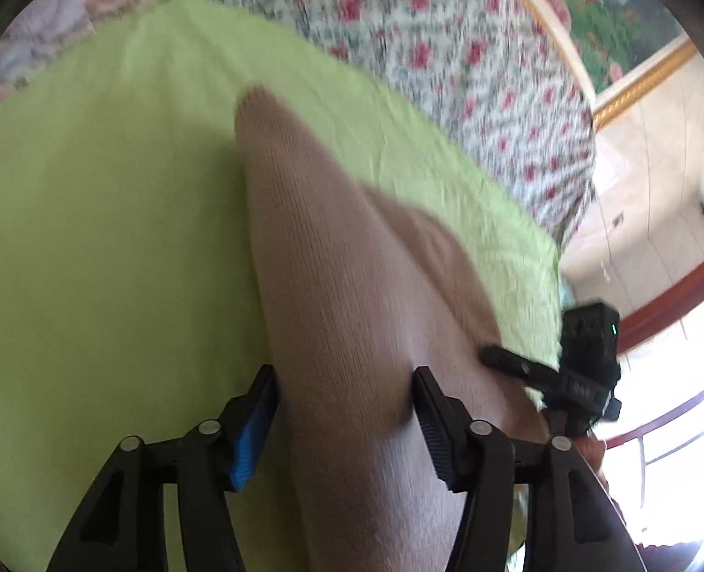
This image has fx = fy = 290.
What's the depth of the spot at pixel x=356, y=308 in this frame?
11.8 centimetres
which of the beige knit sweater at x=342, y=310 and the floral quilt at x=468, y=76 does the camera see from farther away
the floral quilt
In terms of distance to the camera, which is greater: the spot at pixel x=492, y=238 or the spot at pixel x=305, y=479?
the spot at pixel x=492, y=238
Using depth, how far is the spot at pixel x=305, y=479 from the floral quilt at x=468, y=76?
56.7 centimetres
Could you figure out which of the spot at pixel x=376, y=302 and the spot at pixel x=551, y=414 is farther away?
the spot at pixel x=551, y=414
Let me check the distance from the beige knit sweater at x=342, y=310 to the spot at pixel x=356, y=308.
0.6 centimetres
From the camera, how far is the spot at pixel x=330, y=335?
11.2 centimetres
